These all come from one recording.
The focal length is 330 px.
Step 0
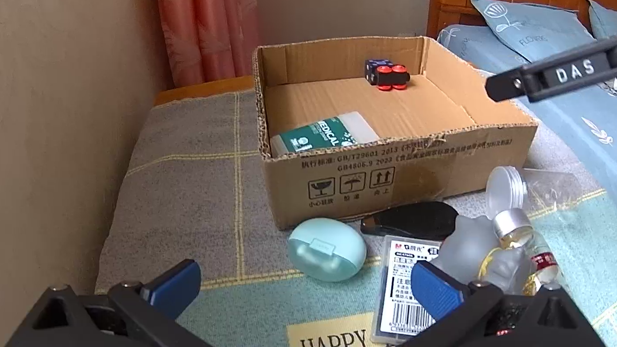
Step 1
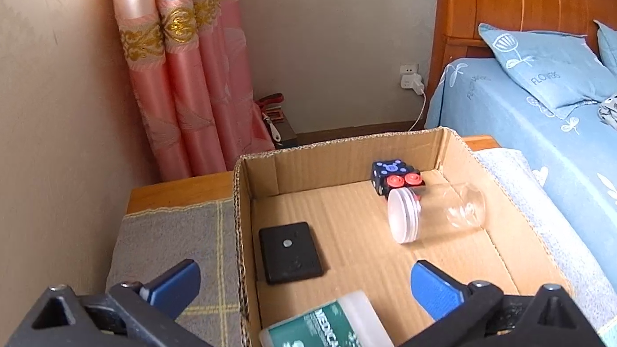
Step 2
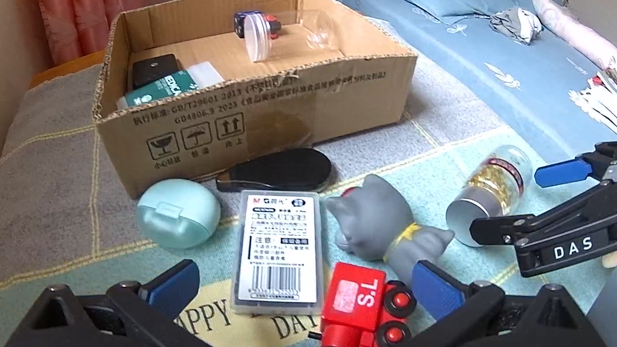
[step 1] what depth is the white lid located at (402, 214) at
30.0 centimeters

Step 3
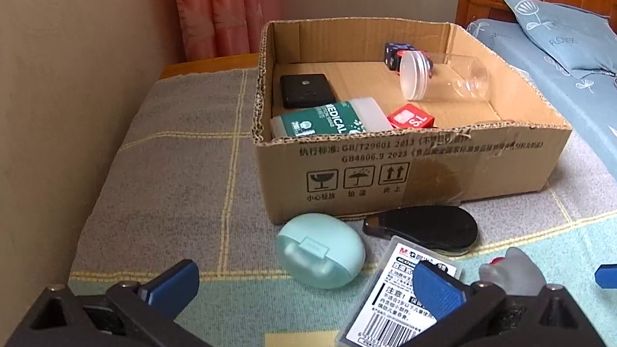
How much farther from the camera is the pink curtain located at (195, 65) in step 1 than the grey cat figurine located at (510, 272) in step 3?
28.8 centimeters

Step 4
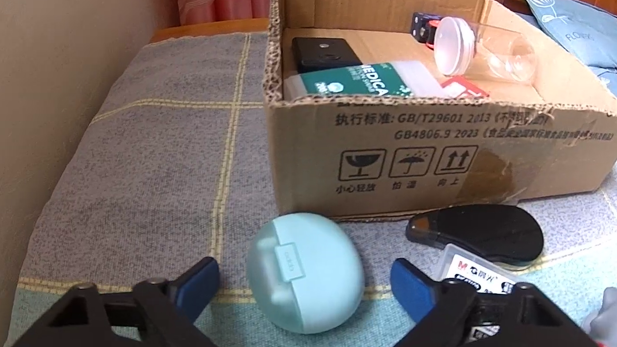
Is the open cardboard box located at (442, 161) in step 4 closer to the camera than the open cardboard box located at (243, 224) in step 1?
yes

